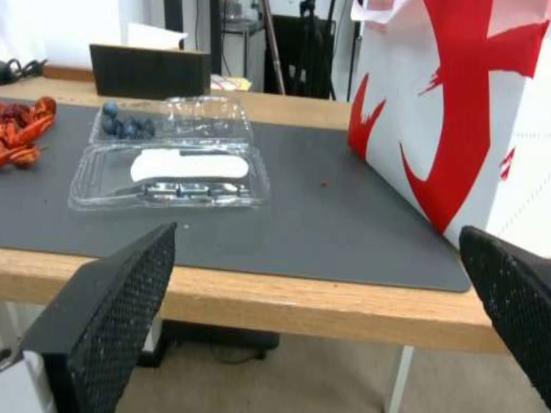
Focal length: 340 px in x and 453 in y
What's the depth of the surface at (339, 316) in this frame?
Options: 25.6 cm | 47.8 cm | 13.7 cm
25.6 cm

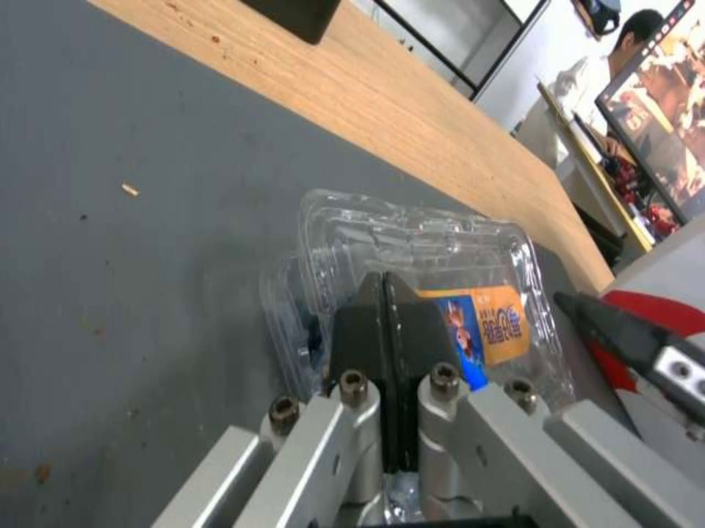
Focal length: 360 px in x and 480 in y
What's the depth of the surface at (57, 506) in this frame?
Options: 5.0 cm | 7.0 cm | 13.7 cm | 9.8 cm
9.8 cm

